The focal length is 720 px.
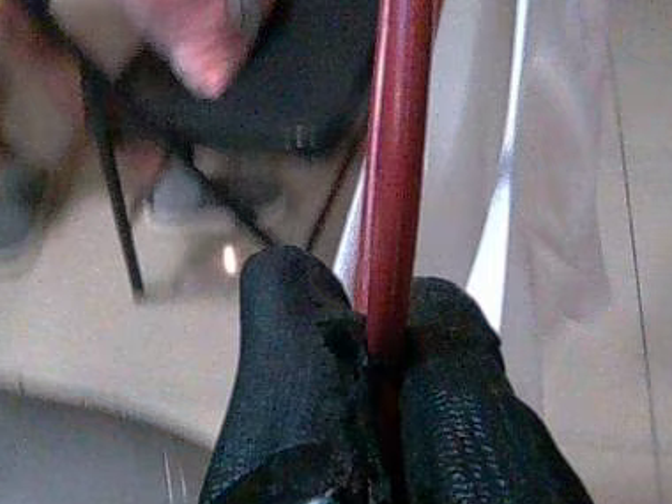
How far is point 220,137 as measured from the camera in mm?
886

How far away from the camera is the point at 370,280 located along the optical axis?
3.01 inches

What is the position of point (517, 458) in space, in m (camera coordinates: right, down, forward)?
(0.016, 0.018, 0.062)

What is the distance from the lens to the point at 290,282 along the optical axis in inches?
3.23

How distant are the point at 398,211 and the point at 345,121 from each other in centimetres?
82.8

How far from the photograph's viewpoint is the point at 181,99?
938mm

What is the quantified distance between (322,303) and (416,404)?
0.055 feet

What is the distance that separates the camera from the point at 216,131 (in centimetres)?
88.4

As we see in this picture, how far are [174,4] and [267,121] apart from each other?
0.180 meters

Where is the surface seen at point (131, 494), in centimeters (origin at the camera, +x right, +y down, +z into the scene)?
(-10.2, 12.1, 34.8)

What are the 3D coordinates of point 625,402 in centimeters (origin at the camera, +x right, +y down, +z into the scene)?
(38.3, 20.1, 95.6)

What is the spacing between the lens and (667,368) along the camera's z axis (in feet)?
3.209

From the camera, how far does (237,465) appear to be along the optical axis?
6.2cm

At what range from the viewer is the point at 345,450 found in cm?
6.1

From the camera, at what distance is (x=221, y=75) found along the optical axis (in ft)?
3.101

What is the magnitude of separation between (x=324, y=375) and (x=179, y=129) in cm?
86.7
